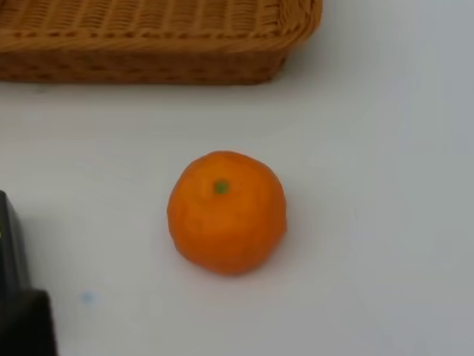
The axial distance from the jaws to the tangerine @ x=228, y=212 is 26 centimeters.
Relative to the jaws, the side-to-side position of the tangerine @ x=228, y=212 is 4 centimeters left.
